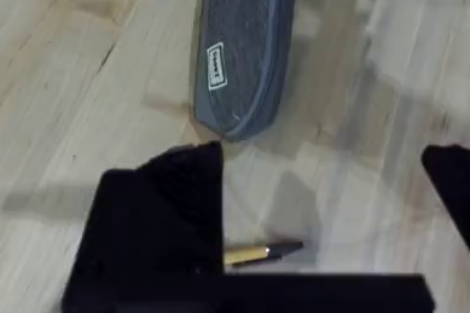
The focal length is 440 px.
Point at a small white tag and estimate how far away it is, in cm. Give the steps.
Location: (218, 79)
Opposite edges: (215, 45), (217, 88)
Apparent span = √((217 − 215)² + (88 − 45)²) = 43 px
True span ≈ 3.7 cm
Distance from the camera = focal length × true span ÷ apparent span = 440 × 3.7 ÷ 43 = 37.9 cm
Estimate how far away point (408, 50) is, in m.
0.472
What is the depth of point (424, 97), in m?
0.461
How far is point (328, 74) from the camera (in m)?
0.443
